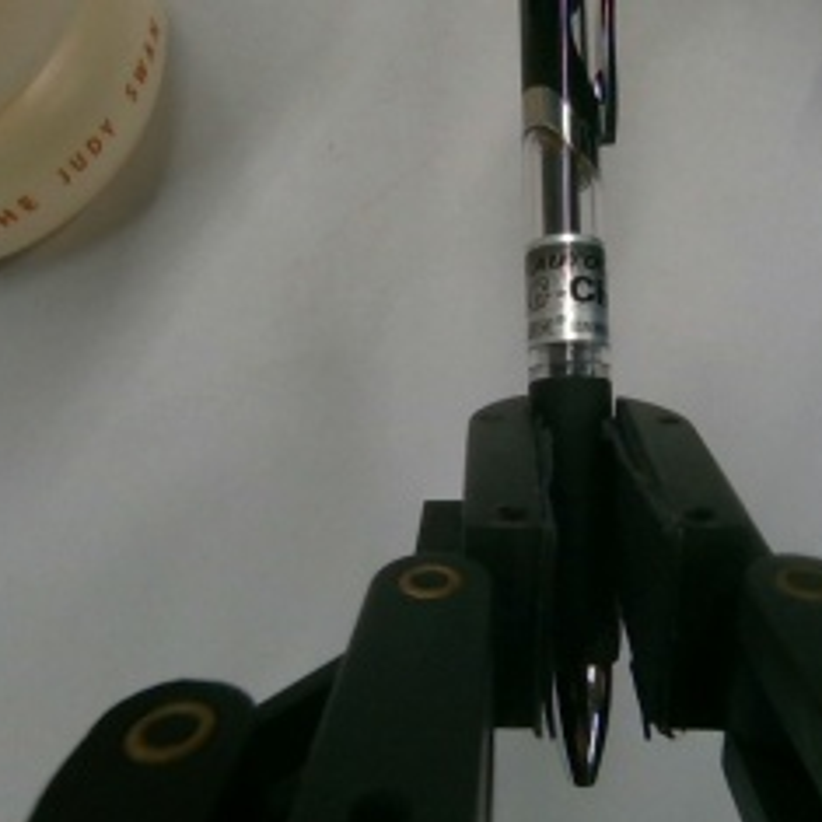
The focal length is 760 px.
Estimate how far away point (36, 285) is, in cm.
15.5
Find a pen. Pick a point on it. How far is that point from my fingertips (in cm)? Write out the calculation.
Where the fingertips would meet: pixel (562, 470), depth ≈ 11.4 cm
Pen: pixel (575, 487), depth ≈ 9.5 cm
Forward = object depth − fingertip depth = 9.5 − 11.4 = -1.9 cm
Right of the fingertips ≈ 0.0 cm
Down from the fingertips ≈ 0.1 cm
Straight-line distance = √(forward² + right² + down²) = √((-1.9)² + 0.0² + 0.1²) = 1.9 cm
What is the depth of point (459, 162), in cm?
17.0
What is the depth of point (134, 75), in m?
0.142
